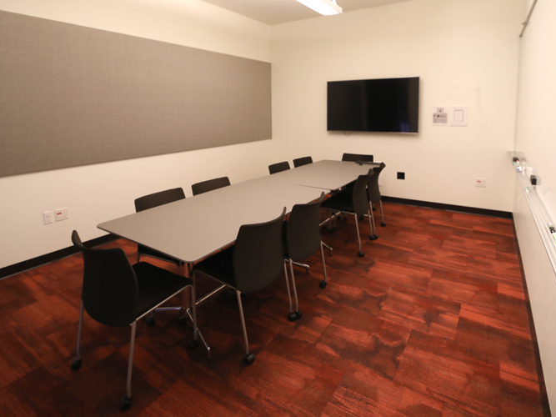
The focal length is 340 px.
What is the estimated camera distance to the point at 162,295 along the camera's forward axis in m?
2.01

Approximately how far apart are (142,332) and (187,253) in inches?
39.5

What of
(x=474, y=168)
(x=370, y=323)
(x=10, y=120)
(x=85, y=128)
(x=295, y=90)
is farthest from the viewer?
(x=295, y=90)

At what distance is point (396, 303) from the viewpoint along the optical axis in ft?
9.37

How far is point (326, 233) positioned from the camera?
14.6ft

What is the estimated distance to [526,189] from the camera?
294 cm

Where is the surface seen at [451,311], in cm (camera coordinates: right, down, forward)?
(134, 80, 275)

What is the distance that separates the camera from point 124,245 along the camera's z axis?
13.5ft

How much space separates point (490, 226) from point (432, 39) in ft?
9.02

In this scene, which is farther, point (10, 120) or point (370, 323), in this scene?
point (10, 120)

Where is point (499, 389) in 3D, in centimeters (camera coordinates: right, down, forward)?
(122, 101, 199)

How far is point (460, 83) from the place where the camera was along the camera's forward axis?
4.98m

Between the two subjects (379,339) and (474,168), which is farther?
(474,168)

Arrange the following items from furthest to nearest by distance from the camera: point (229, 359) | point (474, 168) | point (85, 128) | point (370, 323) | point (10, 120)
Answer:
point (474, 168)
point (85, 128)
point (10, 120)
point (370, 323)
point (229, 359)

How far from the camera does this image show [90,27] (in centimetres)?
364

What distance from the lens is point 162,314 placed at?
271 cm

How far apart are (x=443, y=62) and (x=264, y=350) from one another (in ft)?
15.7

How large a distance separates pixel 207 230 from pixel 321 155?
4.53 metres

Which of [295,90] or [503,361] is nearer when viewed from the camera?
[503,361]

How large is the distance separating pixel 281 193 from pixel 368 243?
1476 mm

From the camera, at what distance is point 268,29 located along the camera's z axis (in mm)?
6490

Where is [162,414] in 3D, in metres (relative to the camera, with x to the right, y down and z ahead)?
(-0.62, 1.09, 1.79)

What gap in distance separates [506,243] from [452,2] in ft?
10.9
